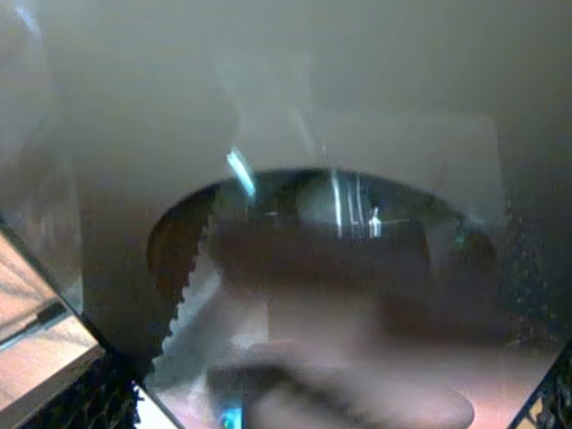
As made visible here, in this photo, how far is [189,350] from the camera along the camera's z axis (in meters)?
0.093

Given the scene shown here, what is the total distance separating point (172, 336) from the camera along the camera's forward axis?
3.60 inches

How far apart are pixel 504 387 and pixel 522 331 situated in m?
0.015

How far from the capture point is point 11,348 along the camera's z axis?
0.325 metres

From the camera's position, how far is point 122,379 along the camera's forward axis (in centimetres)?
9.2

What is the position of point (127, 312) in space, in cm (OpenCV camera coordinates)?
(-2.6, 1.6, 9.0)

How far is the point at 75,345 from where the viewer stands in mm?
344

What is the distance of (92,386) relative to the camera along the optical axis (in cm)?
8.3

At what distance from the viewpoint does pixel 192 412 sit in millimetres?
103

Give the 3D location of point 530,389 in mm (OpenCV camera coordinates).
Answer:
(45, 32, 89)

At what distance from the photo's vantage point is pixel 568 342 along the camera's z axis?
81 millimetres

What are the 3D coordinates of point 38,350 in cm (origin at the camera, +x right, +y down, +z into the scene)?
(-15.0, 8.2, 33.4)

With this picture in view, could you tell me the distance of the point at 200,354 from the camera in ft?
0.306
